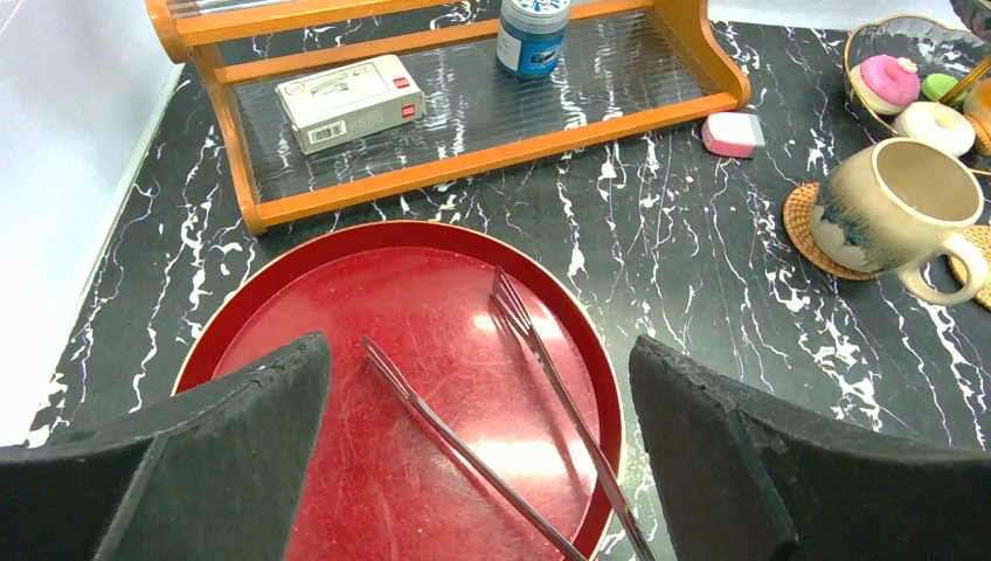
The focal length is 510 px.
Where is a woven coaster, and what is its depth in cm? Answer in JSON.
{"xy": [796, 210], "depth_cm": 47.1}
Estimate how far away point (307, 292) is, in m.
0.39
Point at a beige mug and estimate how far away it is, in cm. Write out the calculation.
Location: (868, 209)
Edges: (886, 271), (938, 149)
Size in the image = sqrt((938 - 886)^2 + (271 - 149)^2) = 133 px
True size ≈ 10.5 cm
Depth = focal length * true size / size in the image = 510 * 10.5 / 133 = 40.3 cm
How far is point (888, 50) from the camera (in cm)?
60.0
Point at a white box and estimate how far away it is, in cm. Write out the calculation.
Location: (345, 102)
Edges: (290, 120), (412, 80)
Size in the image = sqrt((412 - 290)^2 + (120 - 80)^2) = 128 px
True size ≈ 10.9 cm
Depth = focal length * true size / size in the image = 510 * 10.9 / 128 = 43.4 cm
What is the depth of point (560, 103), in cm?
51.4
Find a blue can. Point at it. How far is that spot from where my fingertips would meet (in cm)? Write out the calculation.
Where the fingertips would meet: at (478, 345), depth ≈ 14.9 cm
Blue can: at (531, 46), depth ≈ 47.4 cm
Forward = object depth - fingertip depth = 47.4 - 14.9 = 32.5 cm
Right of the fingertips ≈ 4.5 cm
Down from the fingertips ≈ -24.3 cm
Distance = sqrt(forward^2 + right^2 + down^2) = sqrt(32.5^2 + 4.5^2 + (-24.3)^2) = 40.8 cm
